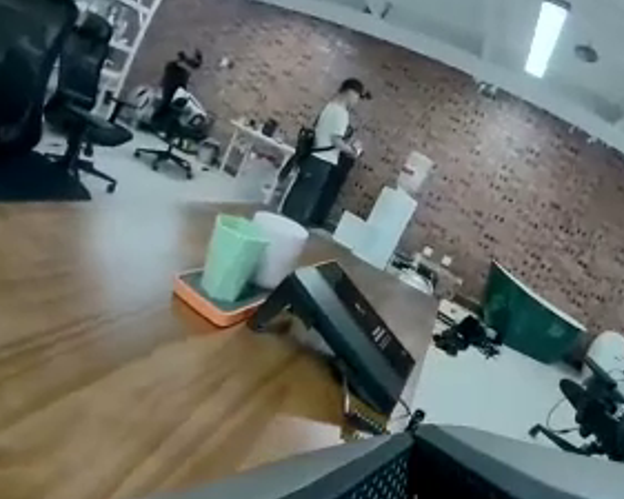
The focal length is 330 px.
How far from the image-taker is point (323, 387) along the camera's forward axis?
33.9cm

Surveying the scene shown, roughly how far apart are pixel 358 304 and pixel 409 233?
3064 millimetres

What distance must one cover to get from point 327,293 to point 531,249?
3.15m

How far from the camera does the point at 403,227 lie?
3018mm

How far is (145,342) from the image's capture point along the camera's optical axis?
1.016 feet

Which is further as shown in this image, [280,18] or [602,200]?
[280,18]

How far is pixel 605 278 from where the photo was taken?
242.0cm

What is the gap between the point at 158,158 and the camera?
10.672 ft

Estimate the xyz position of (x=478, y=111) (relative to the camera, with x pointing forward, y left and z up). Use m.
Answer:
(2.920, -1.609, 1.411)

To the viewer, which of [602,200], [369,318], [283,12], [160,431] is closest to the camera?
[160,431]

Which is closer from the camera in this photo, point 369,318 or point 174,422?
point 174,422

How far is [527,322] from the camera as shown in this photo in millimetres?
2371

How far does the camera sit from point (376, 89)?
338.2 cm

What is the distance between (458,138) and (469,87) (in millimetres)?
568

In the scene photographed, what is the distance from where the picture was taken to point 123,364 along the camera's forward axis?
275mm

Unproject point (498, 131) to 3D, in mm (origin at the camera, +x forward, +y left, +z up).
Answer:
(2844, -1788, 1191)

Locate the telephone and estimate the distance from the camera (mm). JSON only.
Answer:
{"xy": [354, 322], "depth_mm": 373}

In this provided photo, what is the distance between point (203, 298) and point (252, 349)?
7.8 cm
